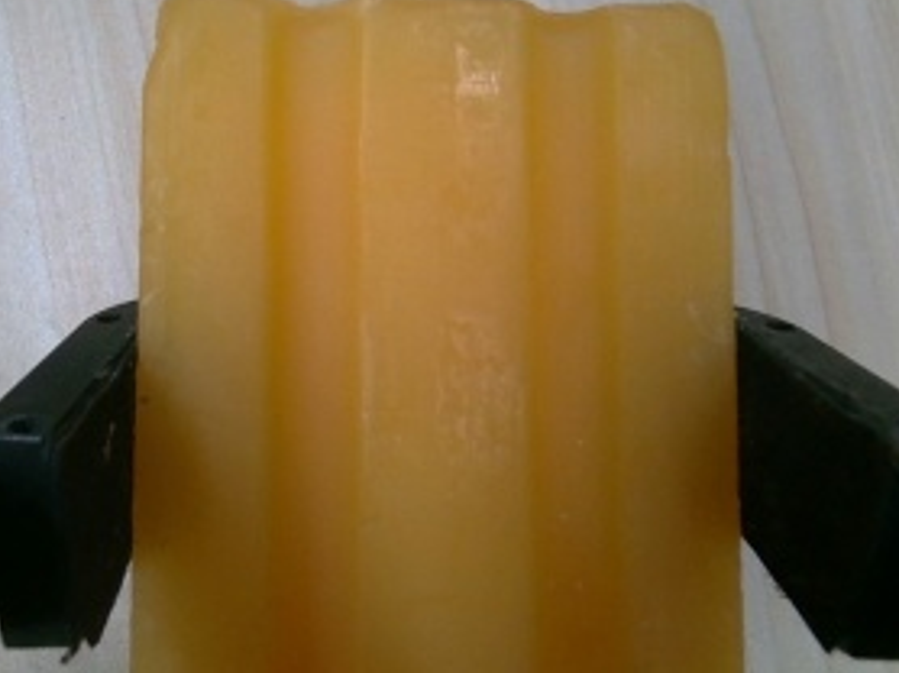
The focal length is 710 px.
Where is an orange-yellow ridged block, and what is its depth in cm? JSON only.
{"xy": [434, 503], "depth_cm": 7.2}
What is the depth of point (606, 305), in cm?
7.4
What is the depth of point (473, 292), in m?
0.07
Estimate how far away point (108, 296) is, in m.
0.17
